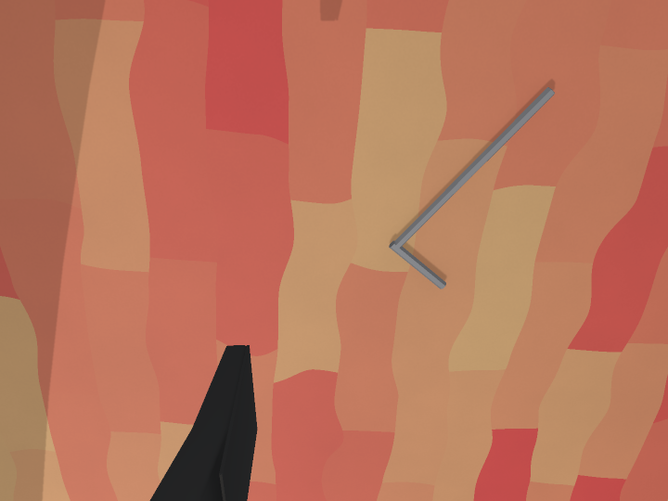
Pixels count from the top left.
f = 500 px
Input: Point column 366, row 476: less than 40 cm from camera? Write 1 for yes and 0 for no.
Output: 1
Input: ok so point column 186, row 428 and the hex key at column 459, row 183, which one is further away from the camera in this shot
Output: point column 186, row 428
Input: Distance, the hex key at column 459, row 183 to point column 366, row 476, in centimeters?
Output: ~14.7 cm
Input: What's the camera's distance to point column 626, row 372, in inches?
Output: ~8.4 in
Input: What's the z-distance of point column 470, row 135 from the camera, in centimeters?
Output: ~16.8 cm
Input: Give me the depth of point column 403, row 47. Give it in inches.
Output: ~6.1 in
